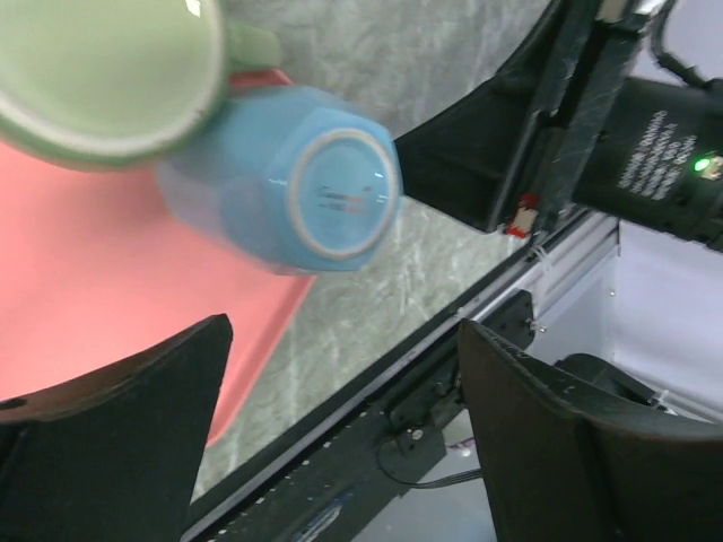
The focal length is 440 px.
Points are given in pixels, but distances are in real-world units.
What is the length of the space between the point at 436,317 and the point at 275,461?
0.177 meters

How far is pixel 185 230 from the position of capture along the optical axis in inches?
9.37

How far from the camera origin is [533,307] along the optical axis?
0.474 m

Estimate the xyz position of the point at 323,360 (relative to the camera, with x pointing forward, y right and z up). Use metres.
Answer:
(0.324, -0.027, -0.064)

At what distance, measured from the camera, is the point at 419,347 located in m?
0.389

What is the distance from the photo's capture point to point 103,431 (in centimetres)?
7.4

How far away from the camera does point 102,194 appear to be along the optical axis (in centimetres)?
21.0

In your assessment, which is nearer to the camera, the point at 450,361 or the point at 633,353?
the point at 450,361

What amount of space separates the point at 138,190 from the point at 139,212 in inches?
0.45

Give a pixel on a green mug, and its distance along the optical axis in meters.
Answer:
(103, 68), 0.125 meters

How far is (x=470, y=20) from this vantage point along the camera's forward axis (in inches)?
12.76

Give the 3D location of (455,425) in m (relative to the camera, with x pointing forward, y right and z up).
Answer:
(0.445, 0.097, -0.153)

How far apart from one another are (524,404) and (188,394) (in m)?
0.079

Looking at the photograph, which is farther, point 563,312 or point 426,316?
point 563,312

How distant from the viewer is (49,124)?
0.121 metres

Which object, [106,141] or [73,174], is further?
[73,174]

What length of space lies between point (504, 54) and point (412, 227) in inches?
6.34

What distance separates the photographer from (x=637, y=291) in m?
0.584
